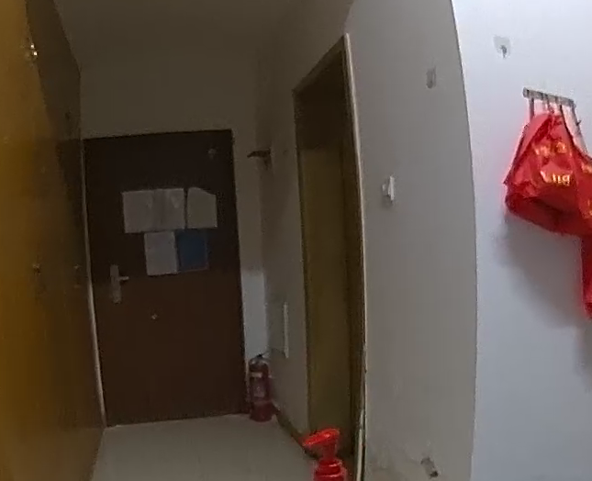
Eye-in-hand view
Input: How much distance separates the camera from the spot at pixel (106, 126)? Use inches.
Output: Approx. 151.1 in.
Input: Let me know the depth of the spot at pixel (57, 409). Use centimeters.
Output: Approx. 205.0 cm.
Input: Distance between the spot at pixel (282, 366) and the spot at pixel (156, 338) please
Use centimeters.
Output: Approx. 93.7 cm.
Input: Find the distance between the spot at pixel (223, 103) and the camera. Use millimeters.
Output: Approx. 4045 mm.
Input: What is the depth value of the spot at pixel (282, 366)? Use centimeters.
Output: Approx. 356.8 cm.
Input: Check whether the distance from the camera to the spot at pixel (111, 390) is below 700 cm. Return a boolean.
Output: True
